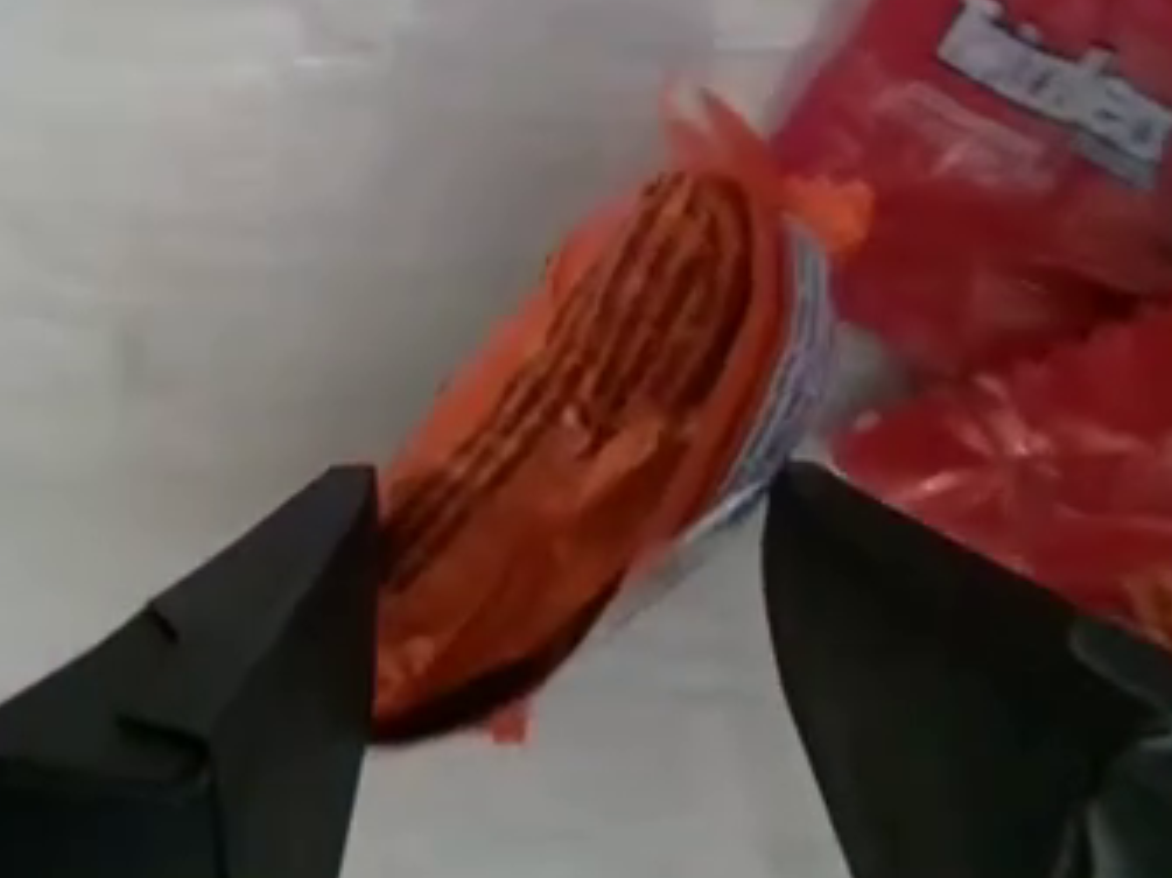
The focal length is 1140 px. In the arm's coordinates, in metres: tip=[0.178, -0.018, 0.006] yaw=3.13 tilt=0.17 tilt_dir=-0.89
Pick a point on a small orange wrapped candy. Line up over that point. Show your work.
Small orange wrapped candy: pixel (592, 425)
Spot straight below the gripper: (593, 513)
Gap right in the image ≈ 0.000 m
Gap up in the image ≈ 0.012 m
Image right, in the arm's axes = (cos(yaw), sin(yaw)) = (cos(3.13), sin(3.13)) = (-1.000, 0.012)
Image up, in the arm's axes = (-sin(yaw), cos(yaw)) = (-0.012, -1.000)
Move = gap right · image right + gap up · image up = 0.000 · (-1.000, 0.012) + 0.012 · (-0.012, -1.000) = (0.000, -0.012) m
Goal = tip + move = (0.178, -0.018) + (0.000, -0.012) = (0.178, -0.030) m
Distance to move = √(0.000² + (-0.012)²) = 0.012 m
Lined up before moving (within 0.02 m)? 0.012 < 0.02, so yes
